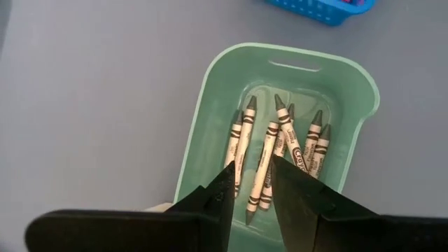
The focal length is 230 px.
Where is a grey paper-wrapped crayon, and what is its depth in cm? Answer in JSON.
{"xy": [273, 128], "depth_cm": 18.3}
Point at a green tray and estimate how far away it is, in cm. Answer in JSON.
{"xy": [318, 80], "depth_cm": 15.9}
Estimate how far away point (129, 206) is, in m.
0.234
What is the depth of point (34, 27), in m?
0.270
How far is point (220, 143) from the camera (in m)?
0.193
